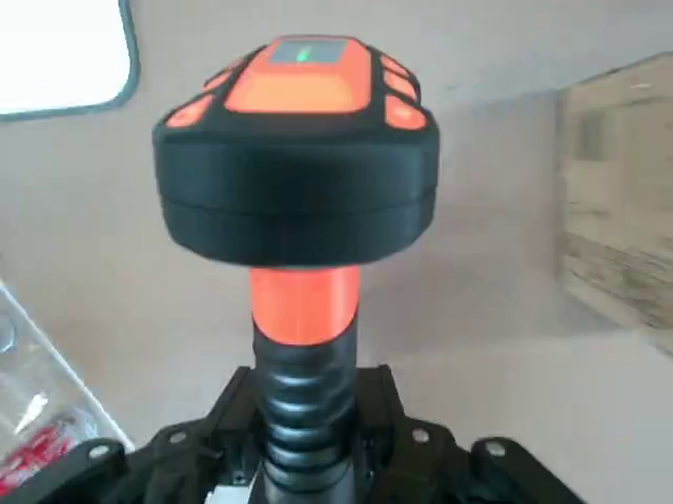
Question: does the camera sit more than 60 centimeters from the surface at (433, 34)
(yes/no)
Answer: No.

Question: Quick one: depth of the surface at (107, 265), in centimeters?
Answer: 42.4 centimeters or so.

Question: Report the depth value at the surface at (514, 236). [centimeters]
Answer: The camera is 41.0 centimeters from the surface at (514, 236).

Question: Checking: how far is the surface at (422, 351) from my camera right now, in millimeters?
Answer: Roughly 443 millimeters.

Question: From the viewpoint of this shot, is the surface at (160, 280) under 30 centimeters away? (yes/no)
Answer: No.

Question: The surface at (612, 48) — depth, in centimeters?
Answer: Around 36.6 centimeters.

